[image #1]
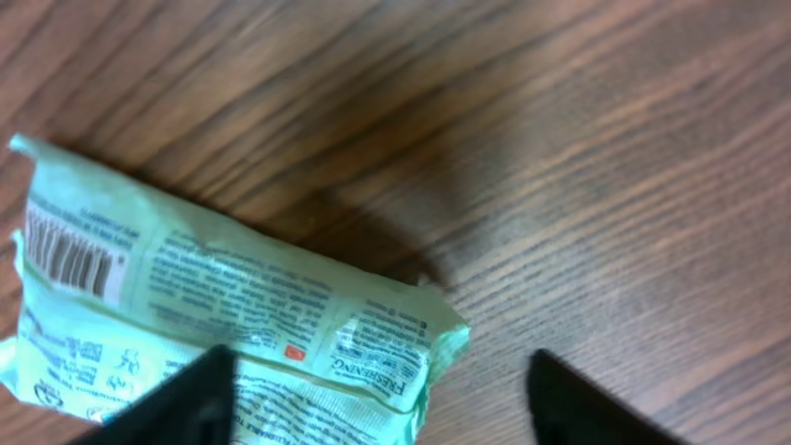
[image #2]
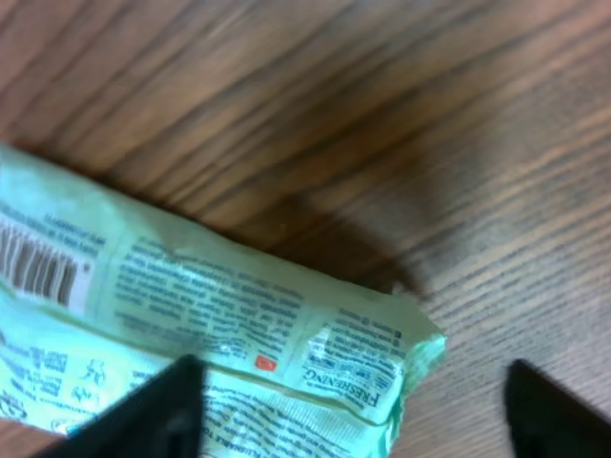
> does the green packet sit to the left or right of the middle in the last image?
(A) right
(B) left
(B) left
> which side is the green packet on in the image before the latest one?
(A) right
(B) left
(B) left
